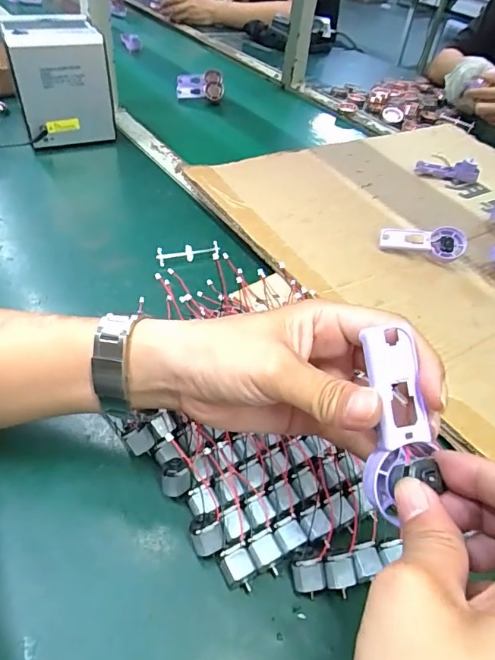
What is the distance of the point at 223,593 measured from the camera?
295 mm

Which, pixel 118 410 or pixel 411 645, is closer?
pixel 411 645

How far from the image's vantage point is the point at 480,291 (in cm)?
52.4

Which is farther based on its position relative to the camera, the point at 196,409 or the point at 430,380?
the point at 196,409

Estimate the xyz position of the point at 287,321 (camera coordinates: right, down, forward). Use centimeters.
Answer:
(2.2, -0.5, 24.9)

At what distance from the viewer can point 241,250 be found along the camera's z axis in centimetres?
53.1

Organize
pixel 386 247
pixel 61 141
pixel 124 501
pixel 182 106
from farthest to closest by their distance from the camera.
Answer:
1. pixel 182 106
2. pixel 61 141
3. pixel 386 247
4. pixel 124 501

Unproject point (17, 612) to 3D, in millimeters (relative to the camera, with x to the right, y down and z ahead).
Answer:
(-138, 169, 276)

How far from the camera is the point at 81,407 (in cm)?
29.4

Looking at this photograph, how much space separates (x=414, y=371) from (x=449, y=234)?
14.91 inches

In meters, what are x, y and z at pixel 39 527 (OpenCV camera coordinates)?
(-0.140, 0.133, 0.311)

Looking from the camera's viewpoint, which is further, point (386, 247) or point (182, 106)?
point (182, 106)

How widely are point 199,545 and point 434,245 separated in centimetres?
41.8

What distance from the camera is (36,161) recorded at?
68.4 cm

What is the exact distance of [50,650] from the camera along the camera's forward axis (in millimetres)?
265

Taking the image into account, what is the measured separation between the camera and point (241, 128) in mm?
906

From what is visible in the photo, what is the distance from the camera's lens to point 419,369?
0.212m

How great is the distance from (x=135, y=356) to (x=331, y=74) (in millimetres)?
1543

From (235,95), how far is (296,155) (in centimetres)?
40.9

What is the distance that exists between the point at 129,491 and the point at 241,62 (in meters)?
1.178

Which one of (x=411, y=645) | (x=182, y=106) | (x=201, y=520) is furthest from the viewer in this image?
(x=182, y=106)

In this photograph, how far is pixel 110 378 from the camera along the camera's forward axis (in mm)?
292

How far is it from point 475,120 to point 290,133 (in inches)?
15.09
